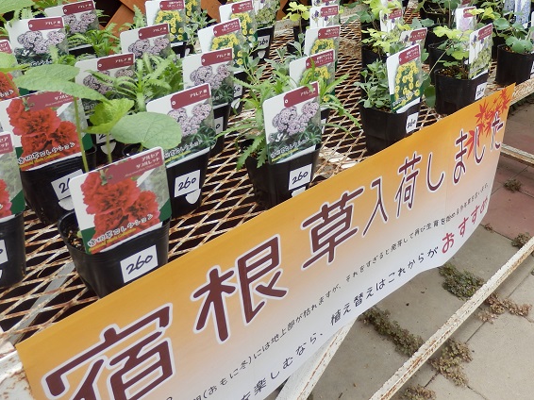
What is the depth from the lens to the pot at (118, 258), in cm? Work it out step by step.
Edge pixels: (57, 228), (169, 228)
Real size across the view ≈ 10.5 cm
Size in the image = 169 − 57 = 112 px
Focal length ≈ 510 px
Depth = focal length × real size / size in the image = 510 × 10.5 / 112 = 47.8 cm
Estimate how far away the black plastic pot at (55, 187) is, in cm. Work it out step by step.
Edge pixels: (23, 187), (95, 166)
Real size across the view ≈ 8.9 cm
Size in the image = √((95 − 23)² + (187 − 166)²) = 75 px
Depth = focal length × real size / size in the image = 510 × 8.9 / 75 = 60.5 cm
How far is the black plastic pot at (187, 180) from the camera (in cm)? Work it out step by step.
Edge pixels: (207, 149), (172, 217)
Real size across the view ≈ 9.0 cm
Size in the image = √((207 − 172)² + (217 − 149)²) = 76 px
Depth = focal length × real size / size in the image = 510 × 9.0 / 76 = 60.4 cm
